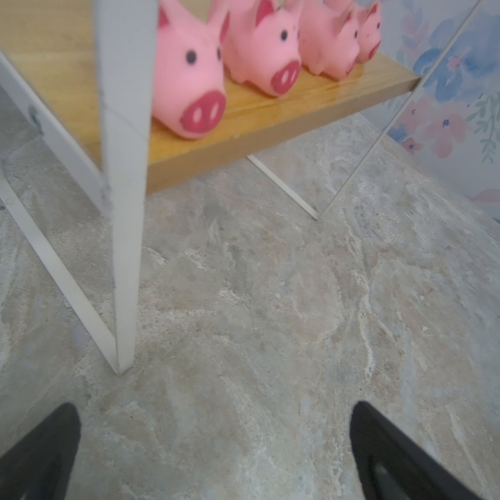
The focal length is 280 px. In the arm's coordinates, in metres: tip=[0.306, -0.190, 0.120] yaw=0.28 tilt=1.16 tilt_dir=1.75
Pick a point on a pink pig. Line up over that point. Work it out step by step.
Pink pig: pixel (259, 47)
Spot straight below the gripper: (170, 457)
Gap right in the image ≈ 0.001 m
Gap up in the image ≈ 0.109 m
Image right, in the arm's axes = (cos(yaw), sin(yaw)) = (cos(0.28), sin(0.28)) = (0.961, 0.276)
Image up, in the arm's axes = (-sin(yaw), cos(yaw)) = (-0.276, 0.961)
Move = gap right · image right + gap up · image up = 0.001 · (0.961, 0.276) + 0.109 · (-0.276, 0.961) = (-0.029, 0.105) m
Target = tip + move = (0.306, -0.190) + (-0.029, 0.105) = (0.277, -0.085) m
Length of the move = √((-0.029)² + 0.105²) = 0.109 m
Already lined up (within 0.02 m)? 0.109 ≥ 0.02, so no
